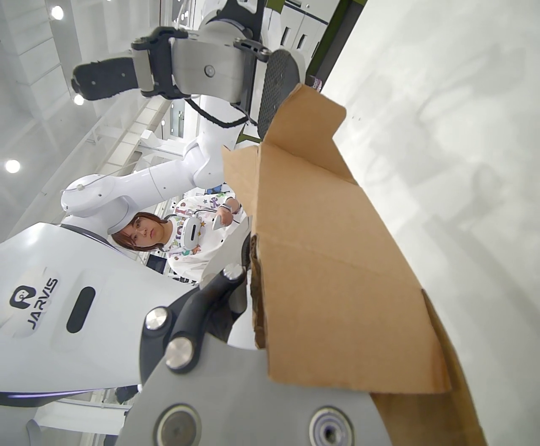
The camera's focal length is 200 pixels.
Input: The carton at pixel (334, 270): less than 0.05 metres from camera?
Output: no
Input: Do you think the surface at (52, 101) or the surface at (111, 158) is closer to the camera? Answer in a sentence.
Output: That's the surface at (52, 101).
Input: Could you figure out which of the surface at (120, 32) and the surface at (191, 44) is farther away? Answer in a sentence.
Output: The surface at (120, 32), it's more distant.
